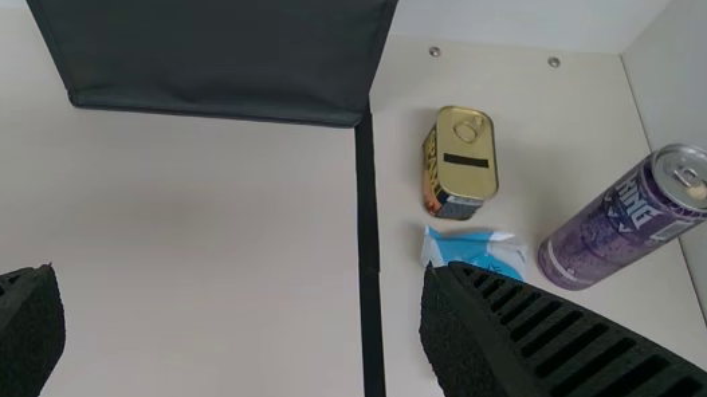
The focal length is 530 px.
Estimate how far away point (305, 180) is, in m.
0.508
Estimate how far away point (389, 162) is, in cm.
52.3
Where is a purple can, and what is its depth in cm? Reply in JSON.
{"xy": [659, 199], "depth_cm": 35.3}
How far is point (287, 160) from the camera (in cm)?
51.6
